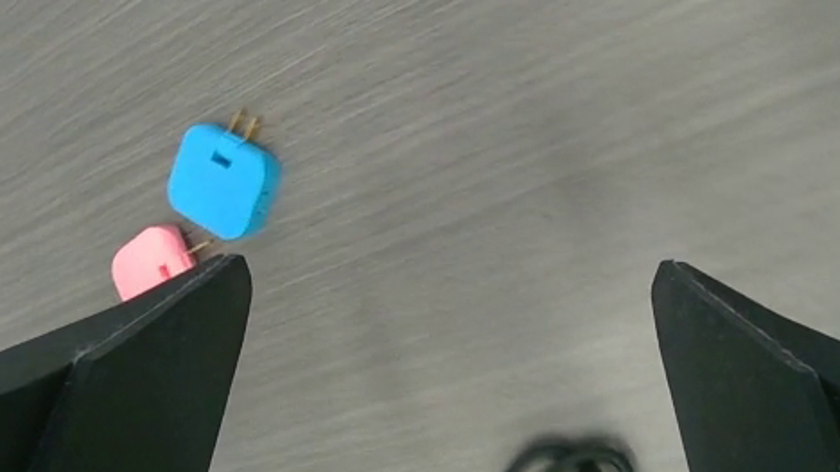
The separation between the fingertips and the pink block plug measures 0.332 m.
